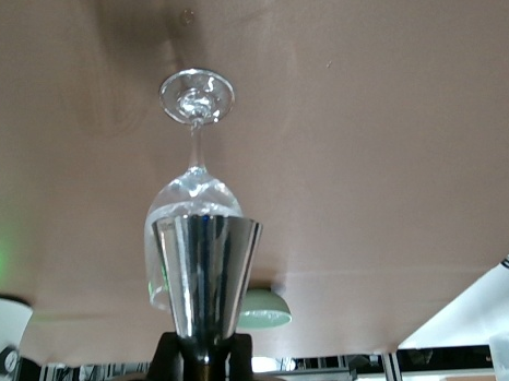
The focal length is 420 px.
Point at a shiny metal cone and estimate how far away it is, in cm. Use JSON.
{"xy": [208, 250], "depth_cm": 14.5}
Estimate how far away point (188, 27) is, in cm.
33.0
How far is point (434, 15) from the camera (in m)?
0.33
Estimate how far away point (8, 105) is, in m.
0.40
